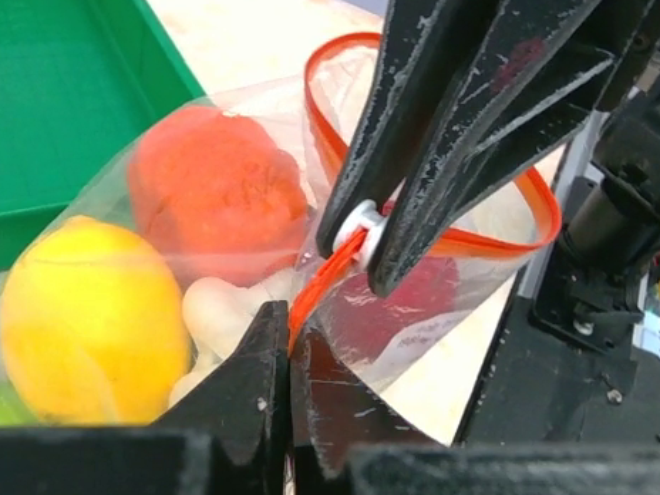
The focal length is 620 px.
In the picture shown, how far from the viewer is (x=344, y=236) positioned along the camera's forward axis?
0.143 metres

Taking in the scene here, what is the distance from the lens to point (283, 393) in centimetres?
9.6

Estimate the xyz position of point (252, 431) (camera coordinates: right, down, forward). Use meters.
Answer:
(-0.010, 0.023, 0.075)

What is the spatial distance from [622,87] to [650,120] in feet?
0.862

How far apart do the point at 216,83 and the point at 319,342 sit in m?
0.467

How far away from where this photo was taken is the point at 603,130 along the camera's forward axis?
414mm

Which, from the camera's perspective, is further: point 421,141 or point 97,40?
point 97,40

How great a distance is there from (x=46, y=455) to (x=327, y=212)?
115mm

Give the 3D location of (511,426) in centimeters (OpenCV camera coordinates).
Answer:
(10.6, 10.6, 37.2)

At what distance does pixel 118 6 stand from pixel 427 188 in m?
0.476

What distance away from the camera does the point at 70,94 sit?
47.6cm

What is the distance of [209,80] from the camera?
1.779ft

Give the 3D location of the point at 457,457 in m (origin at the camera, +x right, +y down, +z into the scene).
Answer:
(0.007, 0.011, 0.034)

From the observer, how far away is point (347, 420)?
81mm

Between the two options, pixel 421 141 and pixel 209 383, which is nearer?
pixel 209 383

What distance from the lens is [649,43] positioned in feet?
0.482

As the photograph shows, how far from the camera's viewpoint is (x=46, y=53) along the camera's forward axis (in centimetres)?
50.6

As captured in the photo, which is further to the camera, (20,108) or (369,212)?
(20,108)

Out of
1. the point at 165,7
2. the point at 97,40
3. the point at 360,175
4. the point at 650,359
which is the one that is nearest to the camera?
the point at 360,175

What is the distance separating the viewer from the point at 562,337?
16.92 inches

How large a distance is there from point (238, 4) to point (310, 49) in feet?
0.342

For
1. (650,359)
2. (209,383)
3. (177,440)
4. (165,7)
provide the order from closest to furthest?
(177,440)
(209,383)
(650,359)
(165,7)

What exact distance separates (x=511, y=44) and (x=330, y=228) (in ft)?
0.179
